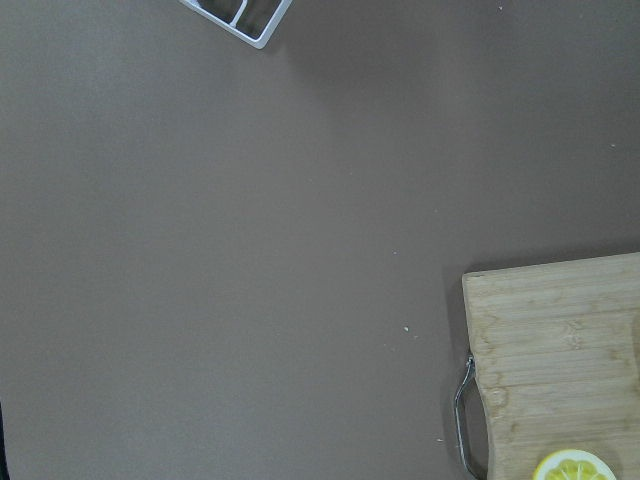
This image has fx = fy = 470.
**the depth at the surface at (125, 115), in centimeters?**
38.3 centimetres.

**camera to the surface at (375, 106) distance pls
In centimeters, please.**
36.5 centimetres.

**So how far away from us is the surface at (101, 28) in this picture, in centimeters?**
38.4 centimetres.

